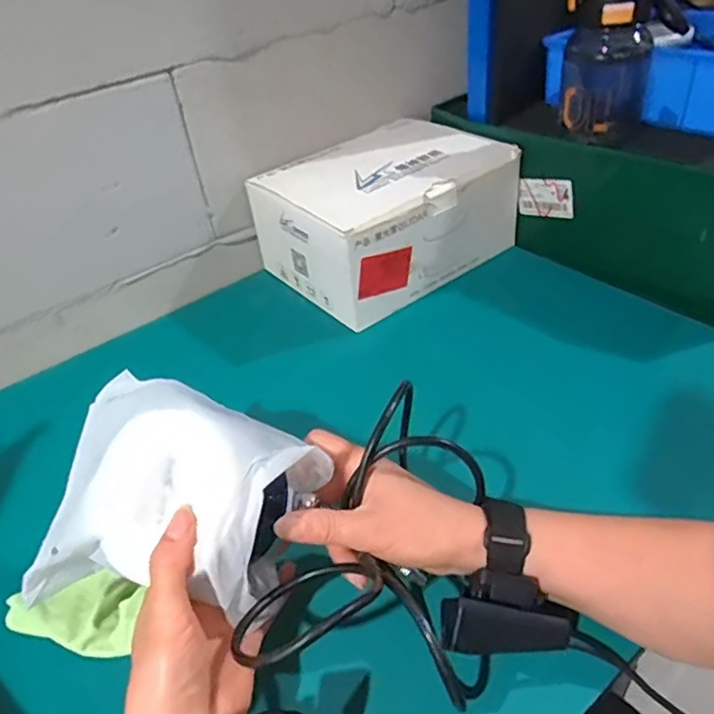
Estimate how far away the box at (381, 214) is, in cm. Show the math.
Opposite edges: (263, 265), (519, 166)
Actual size ≈ 34.4 cm
Size in pixels = sqrt((519 - 263)^2 + (265 - 166)^2) = 274 px
Focal length ≈ 600 px
Depth = focal length * actual size / size in pixels = 600 * 34.4 / 274 = 75.3 cm
